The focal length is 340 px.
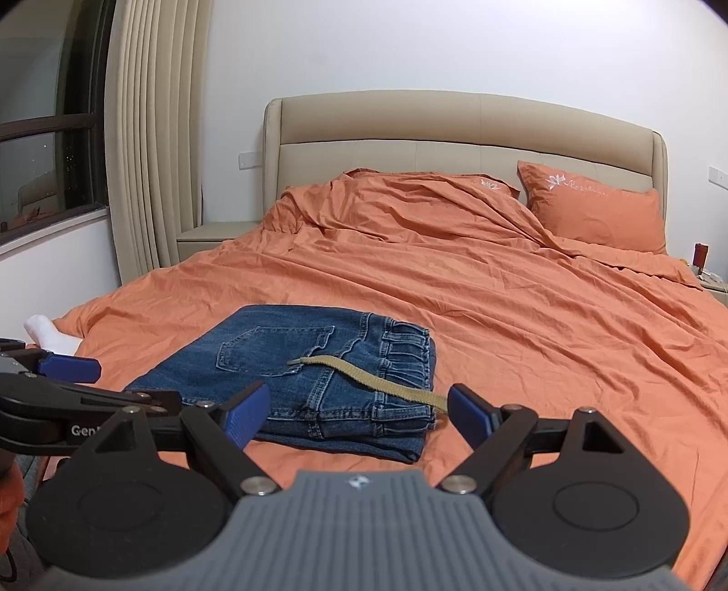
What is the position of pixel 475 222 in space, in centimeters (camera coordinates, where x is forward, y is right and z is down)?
(101.2, 36.0, -26.2)

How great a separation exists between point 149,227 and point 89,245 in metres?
0.300

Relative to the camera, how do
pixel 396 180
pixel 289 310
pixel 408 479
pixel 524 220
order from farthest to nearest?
pixel 396 180 > pixel 524 220 > pixel 289 310 > pixel 408 479

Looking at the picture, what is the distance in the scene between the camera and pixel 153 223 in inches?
52.64

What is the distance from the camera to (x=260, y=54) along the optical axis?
4.497 ft

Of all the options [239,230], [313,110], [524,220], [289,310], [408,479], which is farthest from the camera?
[239,230]

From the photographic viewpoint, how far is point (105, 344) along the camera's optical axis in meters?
0.438

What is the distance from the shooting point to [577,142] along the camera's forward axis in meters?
1.138

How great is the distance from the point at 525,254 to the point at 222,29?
76.21 inches

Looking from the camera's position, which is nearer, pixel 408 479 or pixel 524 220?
pixel 408 479

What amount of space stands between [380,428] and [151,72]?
1.686m

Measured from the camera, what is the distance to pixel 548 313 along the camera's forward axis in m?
0.551

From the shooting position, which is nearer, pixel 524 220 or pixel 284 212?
pixel 524 220

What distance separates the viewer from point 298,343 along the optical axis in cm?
44.2

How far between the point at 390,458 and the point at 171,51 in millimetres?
1842

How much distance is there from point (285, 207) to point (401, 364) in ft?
3.296

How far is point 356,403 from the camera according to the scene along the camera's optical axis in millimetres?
319

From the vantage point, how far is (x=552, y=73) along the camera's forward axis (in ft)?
3.590

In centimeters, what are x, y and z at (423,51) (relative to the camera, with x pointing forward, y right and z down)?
(121.0, 28.6, -115.1)

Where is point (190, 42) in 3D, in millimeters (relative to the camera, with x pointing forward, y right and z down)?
(1234, -900, -1395)

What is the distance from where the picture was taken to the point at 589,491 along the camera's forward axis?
0.046 metres

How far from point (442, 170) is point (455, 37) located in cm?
68.9

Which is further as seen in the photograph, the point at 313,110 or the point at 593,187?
the point at 313,110
